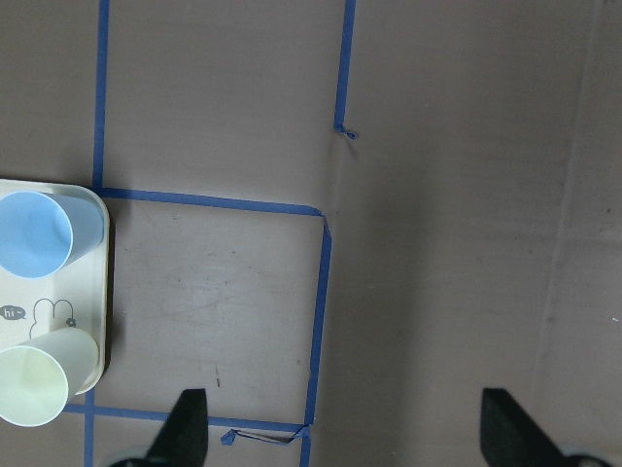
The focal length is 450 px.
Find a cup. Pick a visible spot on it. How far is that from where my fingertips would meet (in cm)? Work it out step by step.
Where the fingertips would meet: pixel (348, 397), depth ≈ 16.0 cm
Cup: pixel (49, 229), depth ≈ 46.1 cm
Forward = object depth − fingertip depth = 46.1 − 16.0 = 30.1 cm
Right of the fingertips ≈ -28.3 cm
Down from the fingertips ≈ -6.4 cm
Total distance = √(forward² + right² + down²) = √(30.1² + (-28.3)² + (-6.4)²) = 41.8 cm
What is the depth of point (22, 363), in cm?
45.0
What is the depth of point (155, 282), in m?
0.477
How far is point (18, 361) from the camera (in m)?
0.443
